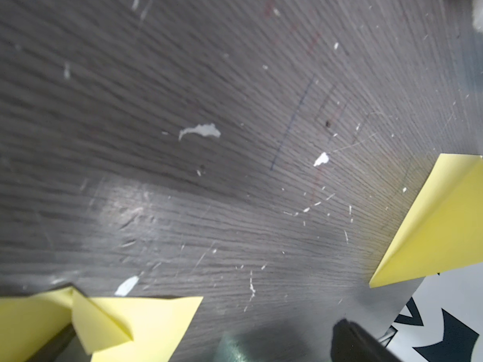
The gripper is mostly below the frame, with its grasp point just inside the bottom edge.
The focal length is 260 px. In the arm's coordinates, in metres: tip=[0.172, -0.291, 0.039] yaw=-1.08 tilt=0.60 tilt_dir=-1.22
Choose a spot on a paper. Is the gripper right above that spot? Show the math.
Paper: at (468, 222)
Going straight down, the gripper lands at: (171, 292)
Offset right in the image ≈ 0.302 m
Offset up in the image ≈ -0.067 m (as if seen from straight overhead; perspective puts the point's pixel above the landing spot)
Image right, in the arm's axes = (cos(yaw), sin(yaw)) = (cos(-1.08), sin(-1.08)) = (0.471, -0.882)
Image up, in the arm's axes = (-sin(yaw), cos(yaw)) = (0.882, 0.471)
Move = offset right × image right + offset up × image up = 0.302 × (0.471, -0.882) + (-0.067) × (0.882, 0.471) = (0.083, -0.298) m
Target = tip + move = (0.172, -0.291) + (0.083, -0.298) = (0.255, -0.589) m
Distance to move = √(0.083² + (-0.298)²) = 0.309 m
Lined up (within 0.02 m)? 0.309 ≥ 0.02, so no
